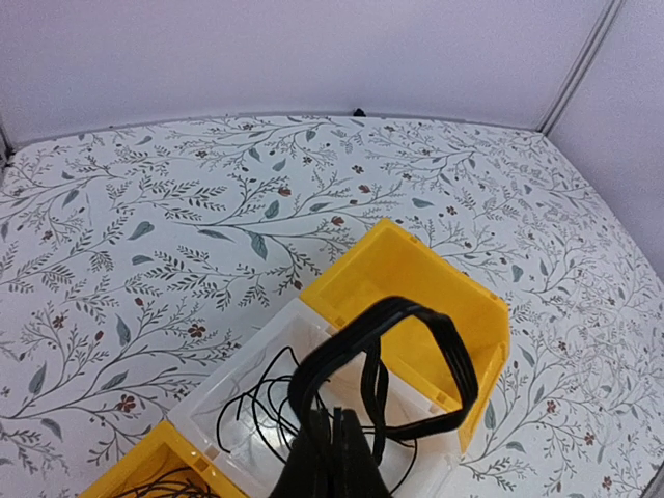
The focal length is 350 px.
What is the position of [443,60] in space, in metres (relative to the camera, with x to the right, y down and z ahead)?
(0.213, -0.340, 0.573)

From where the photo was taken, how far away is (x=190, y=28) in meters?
0.40

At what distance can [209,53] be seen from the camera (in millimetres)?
442

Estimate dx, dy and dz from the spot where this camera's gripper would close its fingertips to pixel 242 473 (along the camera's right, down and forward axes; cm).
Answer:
(-4.9, 7.7, 7.2)

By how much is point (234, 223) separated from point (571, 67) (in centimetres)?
86.8

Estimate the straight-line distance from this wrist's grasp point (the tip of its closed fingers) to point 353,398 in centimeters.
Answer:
19.4

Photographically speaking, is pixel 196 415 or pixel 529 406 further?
pixel 529 406

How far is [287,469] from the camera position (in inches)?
2.52

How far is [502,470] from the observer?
0.846 feet

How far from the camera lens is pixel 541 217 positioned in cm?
52.1

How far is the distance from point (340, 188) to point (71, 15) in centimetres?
44.4

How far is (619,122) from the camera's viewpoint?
0.60m

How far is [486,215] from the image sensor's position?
1.589 ft

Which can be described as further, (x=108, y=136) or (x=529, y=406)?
(x=108, y=136)

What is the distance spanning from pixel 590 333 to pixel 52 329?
0.63 metres

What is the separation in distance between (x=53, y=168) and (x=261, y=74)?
0.34 meters

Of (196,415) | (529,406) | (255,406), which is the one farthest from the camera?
(529,406)

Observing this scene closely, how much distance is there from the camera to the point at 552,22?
0.54 m

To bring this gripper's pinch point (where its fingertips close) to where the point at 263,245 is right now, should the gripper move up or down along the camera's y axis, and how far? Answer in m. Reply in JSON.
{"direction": "up", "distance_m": 0.050}

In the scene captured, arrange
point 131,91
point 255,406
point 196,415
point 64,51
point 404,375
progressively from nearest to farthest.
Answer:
point 196,415
point 404,375
point 255,406
point 64,51
point 131,91

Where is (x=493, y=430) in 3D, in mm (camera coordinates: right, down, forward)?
(159, 179, 283)

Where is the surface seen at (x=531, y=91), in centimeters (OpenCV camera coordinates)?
(48.6, -36.4, 69.7)

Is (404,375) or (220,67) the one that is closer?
(404,375)

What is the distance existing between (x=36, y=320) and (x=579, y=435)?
1.897 feet

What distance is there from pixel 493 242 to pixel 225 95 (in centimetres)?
45.4

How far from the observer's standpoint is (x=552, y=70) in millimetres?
654

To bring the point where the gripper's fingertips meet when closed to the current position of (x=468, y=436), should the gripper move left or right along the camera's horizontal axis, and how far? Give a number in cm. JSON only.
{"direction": "right", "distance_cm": 11.1}
